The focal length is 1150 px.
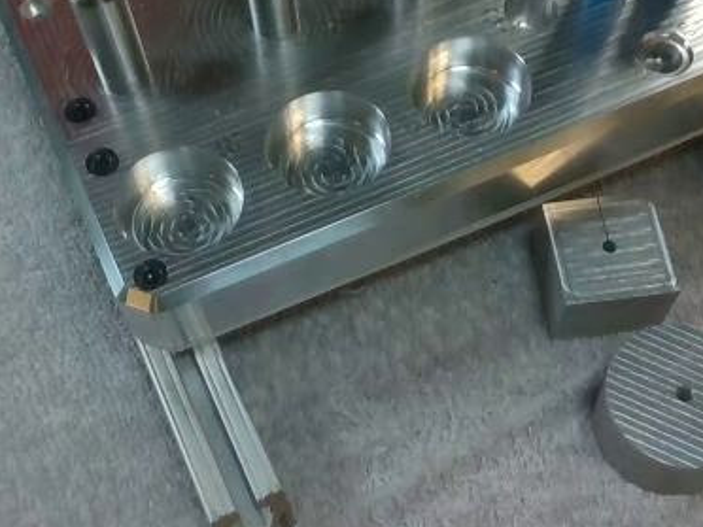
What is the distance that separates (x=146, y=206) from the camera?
0.370 m

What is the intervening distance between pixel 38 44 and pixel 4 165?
6.5 cm

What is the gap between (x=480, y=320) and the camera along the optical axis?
408 millimetres

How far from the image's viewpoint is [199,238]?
14.35 inches

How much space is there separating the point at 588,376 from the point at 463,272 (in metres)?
0.059

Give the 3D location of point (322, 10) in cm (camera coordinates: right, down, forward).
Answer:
(-1.0, -8.8, 40.2)

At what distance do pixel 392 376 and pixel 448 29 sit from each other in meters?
0.122

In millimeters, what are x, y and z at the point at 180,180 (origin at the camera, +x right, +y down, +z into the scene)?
(-55, -27, 374)

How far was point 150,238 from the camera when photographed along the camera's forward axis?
364 millimetres

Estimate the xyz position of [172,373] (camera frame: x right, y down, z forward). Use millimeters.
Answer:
(-58, 36, 377)

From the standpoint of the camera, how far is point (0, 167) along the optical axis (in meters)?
0.446

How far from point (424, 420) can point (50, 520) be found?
0.418ft

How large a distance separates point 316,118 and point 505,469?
13.3cm

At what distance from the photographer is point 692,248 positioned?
16.47 inches

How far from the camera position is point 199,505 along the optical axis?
0.380m

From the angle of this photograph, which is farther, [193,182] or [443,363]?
[443,363]

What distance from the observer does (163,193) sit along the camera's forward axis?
372mm

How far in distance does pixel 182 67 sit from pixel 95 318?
0.095m

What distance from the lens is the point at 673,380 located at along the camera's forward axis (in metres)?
0.365
